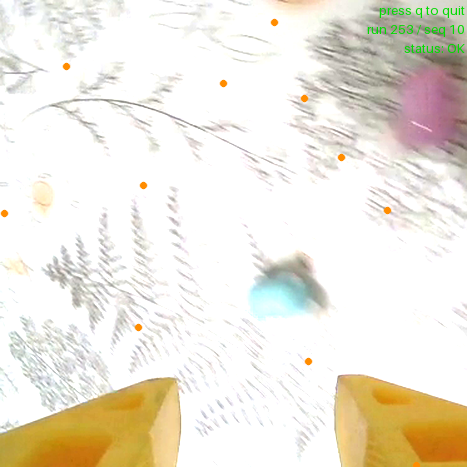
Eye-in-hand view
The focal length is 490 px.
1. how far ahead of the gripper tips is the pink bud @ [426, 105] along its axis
Approx. 5.6 centimeters
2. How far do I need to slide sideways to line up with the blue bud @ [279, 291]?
0.9 centimeters to the right
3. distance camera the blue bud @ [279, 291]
Approx. 16.4 centimeters
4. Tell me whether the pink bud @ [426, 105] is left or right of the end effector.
Right
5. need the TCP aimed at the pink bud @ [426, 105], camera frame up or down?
Up
